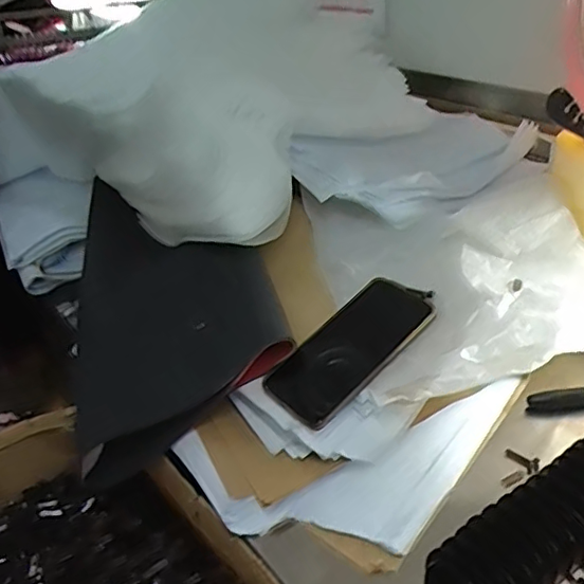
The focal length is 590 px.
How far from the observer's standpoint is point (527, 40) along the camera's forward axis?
1.079 m

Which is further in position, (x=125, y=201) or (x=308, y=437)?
(x=125, y=201)

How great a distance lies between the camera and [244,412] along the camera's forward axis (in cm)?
54.0

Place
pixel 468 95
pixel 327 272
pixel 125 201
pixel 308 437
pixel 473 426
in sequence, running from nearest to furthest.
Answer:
1. pixel 308 437
2. pixel 473 426
3. pixel 327 272
4. pixel 125 201
5. pixel 468 95

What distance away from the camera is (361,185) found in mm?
635

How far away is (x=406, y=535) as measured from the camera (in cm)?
46.5

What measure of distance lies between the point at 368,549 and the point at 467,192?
405 millimetres

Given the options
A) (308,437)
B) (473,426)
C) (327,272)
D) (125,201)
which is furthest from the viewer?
(125,201)

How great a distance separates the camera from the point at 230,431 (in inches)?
21.59

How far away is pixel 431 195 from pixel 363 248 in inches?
3.95

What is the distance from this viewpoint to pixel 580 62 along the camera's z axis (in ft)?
1.981

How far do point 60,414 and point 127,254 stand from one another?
243 mm

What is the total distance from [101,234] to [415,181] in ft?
1.486

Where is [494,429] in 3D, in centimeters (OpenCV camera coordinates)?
(18.9, 12.8, 55.2)

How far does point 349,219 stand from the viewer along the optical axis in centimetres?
63.1

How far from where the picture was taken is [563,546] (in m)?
0.347

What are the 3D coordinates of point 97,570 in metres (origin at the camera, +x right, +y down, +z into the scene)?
(-0.164, 0.236, 0.502)

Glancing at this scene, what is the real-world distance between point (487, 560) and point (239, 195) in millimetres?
416

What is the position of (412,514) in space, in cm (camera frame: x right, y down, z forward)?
(9.7, 18.0, 47.8)

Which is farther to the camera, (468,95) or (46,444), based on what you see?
(468,95)

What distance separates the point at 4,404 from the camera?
2.584ft

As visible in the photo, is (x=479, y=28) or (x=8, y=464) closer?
(x=8, y=464)

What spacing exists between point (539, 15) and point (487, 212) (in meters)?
0.671
